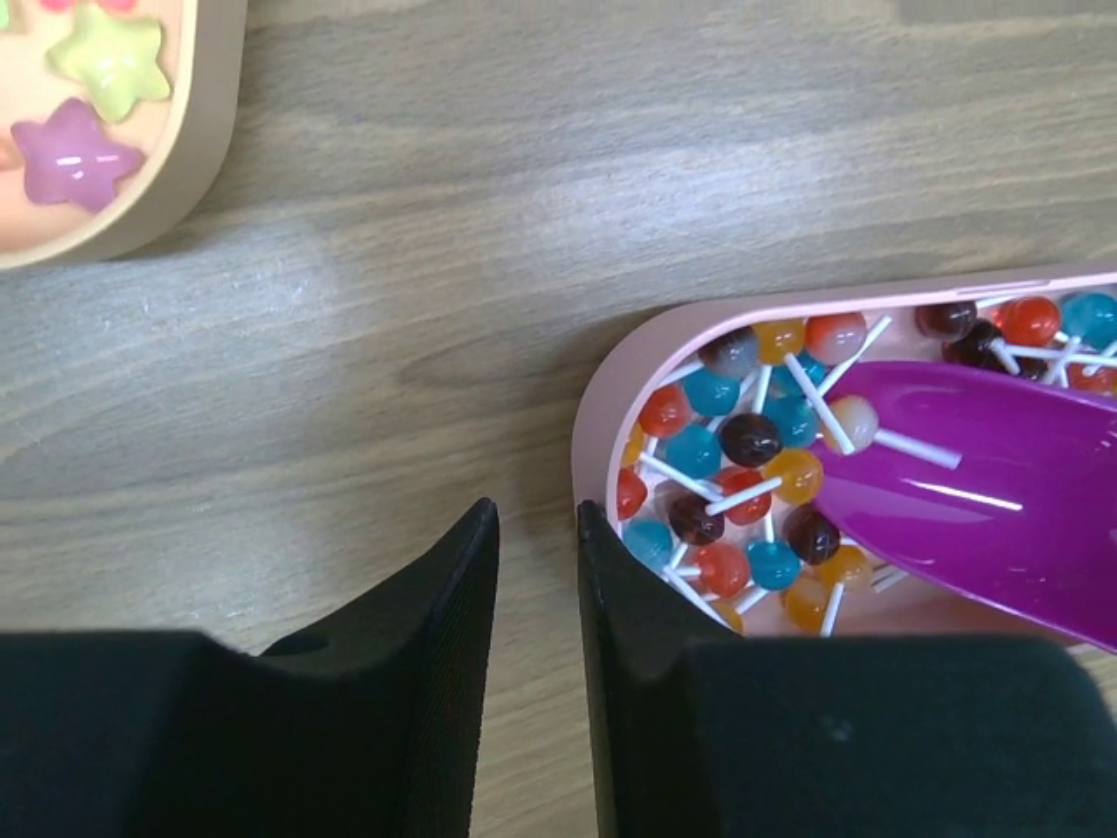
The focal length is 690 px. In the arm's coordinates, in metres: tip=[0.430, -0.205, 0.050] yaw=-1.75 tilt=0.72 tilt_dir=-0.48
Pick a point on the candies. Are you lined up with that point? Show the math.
Candies: pixel (742, 446)
Going straight down, the gripper lands at: (509, 476)
Error right in the image ~ 0.053 m
Error up in the image ~ 0.011 m
Image right, in the arm's axes = (cos(yaw), sin(yaw)) = (cos(-1.75), sin(-1.75)) = (-0.178, -0.984)
Image up, in the arm's axes = (-sin(yaw), cos(yaw)) = (0.984, -0.178)
Move = error right * image right + error up * image up = 0.053 * (-0.178, -0.984) + 0.011 * (0.984, -0.178) = (0.001, -0.054) m
Target = tip + move = (0.430, -0.205) + (0.001, -0.054) = (0.431, -0.259) m
Length of the move = sqrt(0.001**2 + (-0.054)**2) = 0.054 m
Lined up (within 0.02 m)? 0.054 >= 0.02, so no
